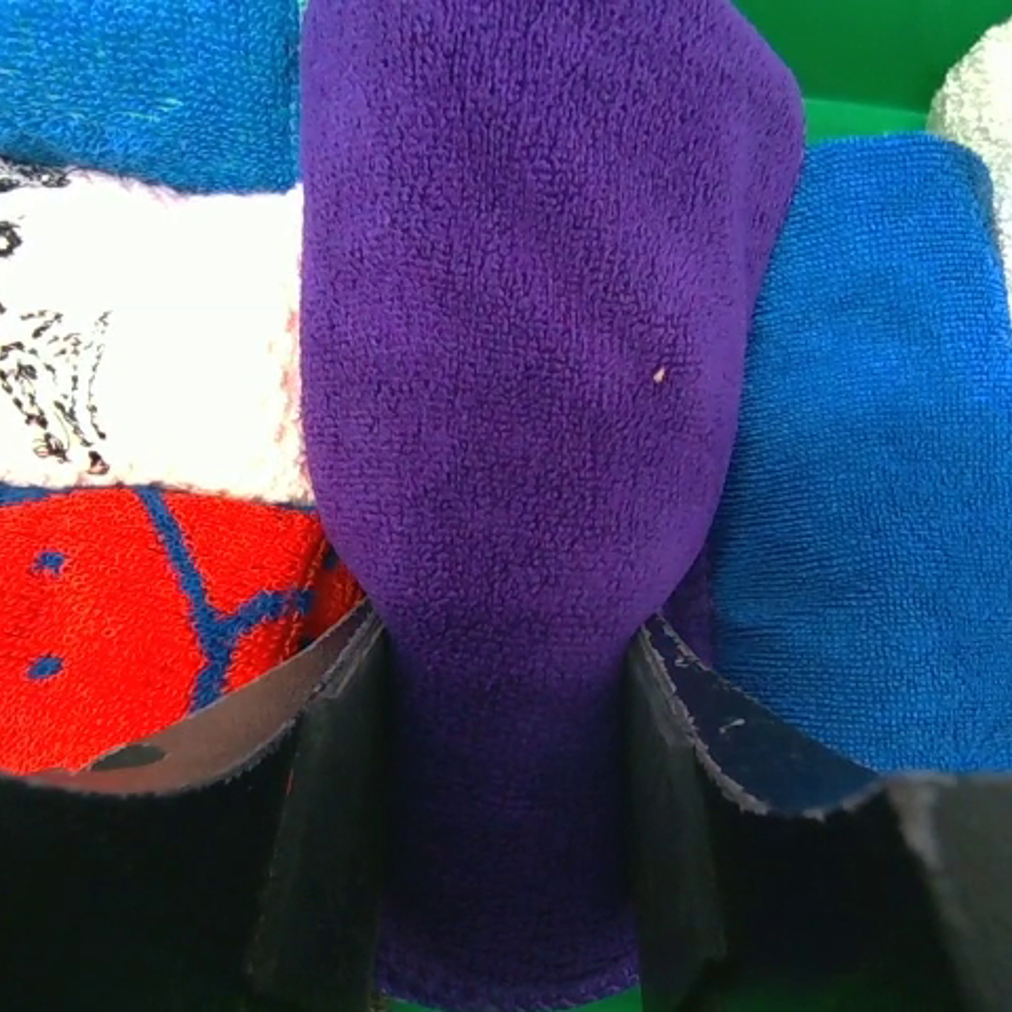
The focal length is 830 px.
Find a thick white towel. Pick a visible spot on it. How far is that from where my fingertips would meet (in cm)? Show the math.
Where the fingertips would meet: pixel (516, 609), depth ≈ 14.9 cm
Thick white towel: pixel (85, 327), depth ≈ 12.5 cm
Forward = object depth − fingertip depth = 12.5 − 14.9 = -2.4 cm
Right of the fingertips ≈ -6.5 cm
Down from the fingertips ≈ -4.6 cm
Distance = √(forward² + right² + down²) = √((-2.4)² + (-6.5)² + (-4.6)²) = 8.3 cm
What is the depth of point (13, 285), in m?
0.123
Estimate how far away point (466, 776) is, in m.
0.114
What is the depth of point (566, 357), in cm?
10.4
